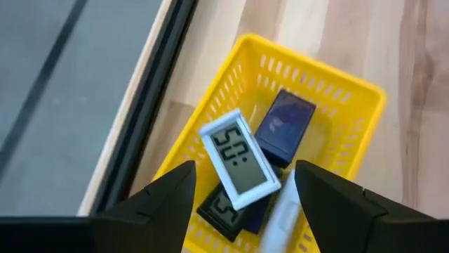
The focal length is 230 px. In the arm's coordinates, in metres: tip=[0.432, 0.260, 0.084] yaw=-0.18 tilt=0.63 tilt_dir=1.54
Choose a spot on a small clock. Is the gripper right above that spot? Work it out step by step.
Small clock: pixel (250, 181)
Going straight down, the gripper lands at: (249, 174)
Error right in the image ≈ 0.000 m
Error up in the image ≈ -0.004 m
Image right, in the arm's axes = (cos(yaw), sin(yaw)) = (cos(-0.18), sin(-0.18)) = (0.984, -0.179)
Image up, in the arm's axes = (-sin(yaw), cos(yaw)) = (0.179, 0.984)
Move = error right · image right + error up · image up = 0.000 · (0.984, -0.179) + (-0.004) · (0.179, 0.984) = (-0.001, -0.004) m
Target = tip + move = (0.432, 0.260) + (-0.001, -0.004) = (0.431, 0.256) m
Length of the move = √((-0.001)² + (-0.004)²) = 0.004 m
Lined up (within 0.02 m)? 0.004 < 0.02, so yes
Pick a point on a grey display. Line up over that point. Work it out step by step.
Grey display: pixel (237, 157)
Going straight down, the gripper lands at: (249, 174)
Error right in the image ≈ -0.008 m
Error up in the image ≈ 0.012 m
Image right, in the arm's axes = (cos(yaw), sin(yaw)) = (cos(-0.18), sin(-0.18)) = (0.984, -0.179)
Image up, in the arm's axes = (-sin(yaw), cos(yaw)) = (0.179, 0.984)
Move = error right · image right + error up · image up = -0.008 · (0.984, -0.179) + 0.012 · (0.179, 0.984) = (-0.006, 0.013) m
Target = tip + move = (0.432, 0.260) + (-0.006, 0.013) = (0.426, 0.273) m
Length of the move = √((-0.006)² + 0.013²) = 0.014 m
Already lined up (within 0.02 m)? 0.014 < 0.02, so yes
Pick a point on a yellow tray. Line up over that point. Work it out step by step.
Yellow tray: pixel (264, 69)
Going straight down, the gripper lands at: (249, 174)
Error right in the image ≈ 0.014 m
Error up in the image ≈ 0.089 m
Image right, in the arm's axes = (cos(yaw), sin(yaw)) = (cos(-0.18), sin(-0.18)) = (0.984, -0.179)
Image up, in the arm's axes = (-sin(yaw), cos(yaw)) = (0.179, 0.984)
Move = error right · image right + error up · image up = 0.014 · (0.984, -0.179) + 0.089 · (0.179, 0.984) = (0.030, 0.085) m
Target = tip + move = (0.432, 0.260) + (0.030, 0.085) = (0.462, 0.345) m
Length of the move = √(0.030² + 0.085²) = 0.090 m
Already lined up (within 0.02 m)? 0.090 ≥ 0.02, so no
